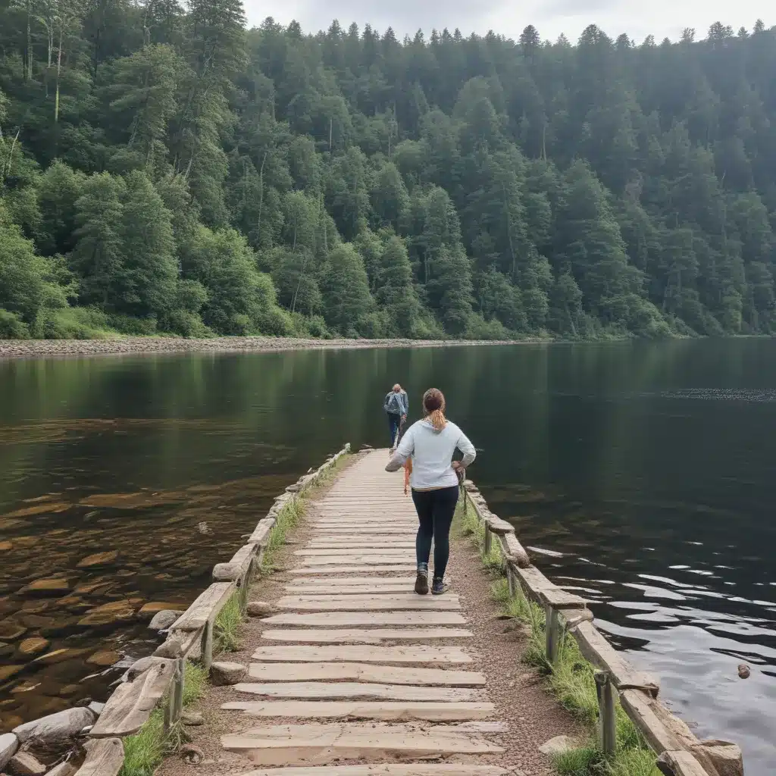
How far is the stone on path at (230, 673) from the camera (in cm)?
524.6
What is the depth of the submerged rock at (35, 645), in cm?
760.9
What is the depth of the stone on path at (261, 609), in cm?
680.5
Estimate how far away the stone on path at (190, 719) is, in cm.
453.5
